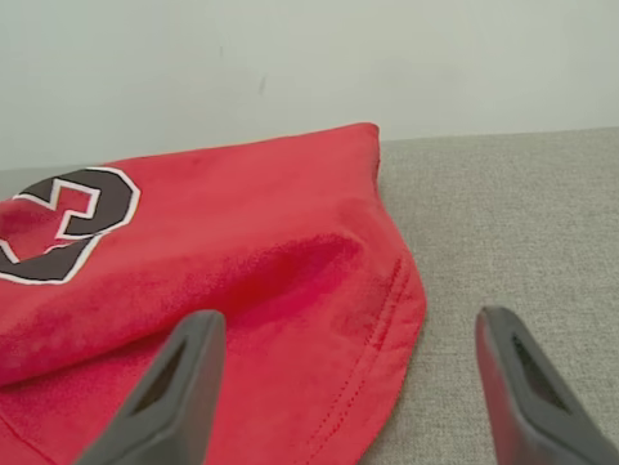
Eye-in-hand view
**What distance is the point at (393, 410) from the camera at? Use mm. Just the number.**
201

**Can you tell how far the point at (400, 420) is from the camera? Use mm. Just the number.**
208

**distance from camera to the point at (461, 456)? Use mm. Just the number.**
192

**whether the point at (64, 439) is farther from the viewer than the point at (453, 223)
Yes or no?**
No

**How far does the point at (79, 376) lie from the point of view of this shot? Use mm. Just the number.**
228

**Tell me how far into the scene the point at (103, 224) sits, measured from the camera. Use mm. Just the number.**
281

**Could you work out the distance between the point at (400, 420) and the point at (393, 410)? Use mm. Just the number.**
9

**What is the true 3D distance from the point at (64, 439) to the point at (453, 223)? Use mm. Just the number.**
203

